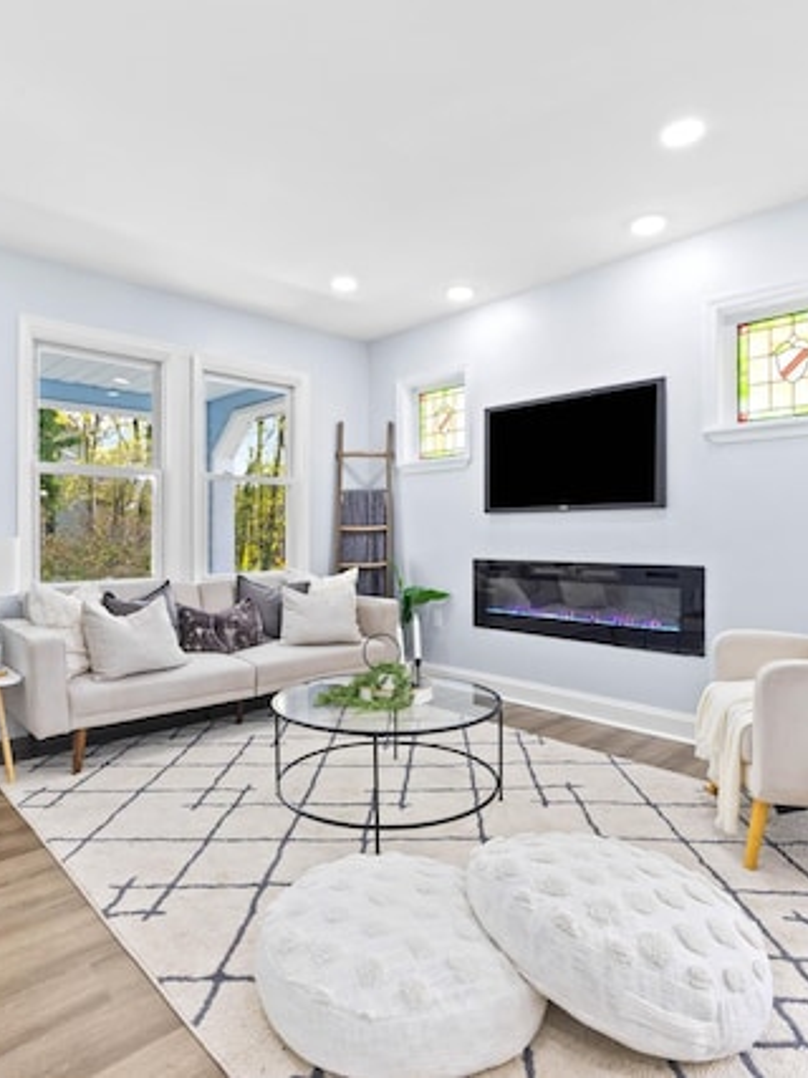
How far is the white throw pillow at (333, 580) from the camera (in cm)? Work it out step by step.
Edges: (309, 581), (357, 581)
True size ≈ 29.7 cm
Size in the image = 357 - 309 = 48 px
Focal length ≈ 710 px
Depth = focal length · true size / size in the image = 710 · 29.7 / 48 = 439.3 cm
